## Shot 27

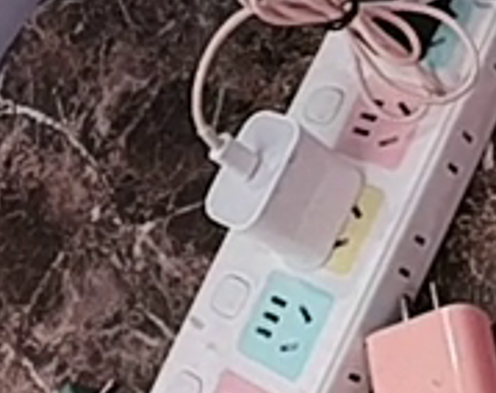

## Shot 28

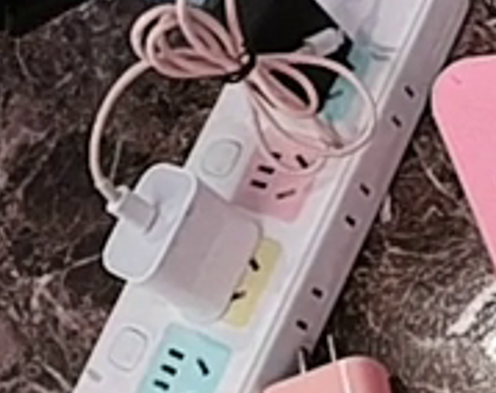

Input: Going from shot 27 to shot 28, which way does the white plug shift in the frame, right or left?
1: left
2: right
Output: 1: left
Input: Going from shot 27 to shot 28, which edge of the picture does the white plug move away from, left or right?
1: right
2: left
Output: 1: right
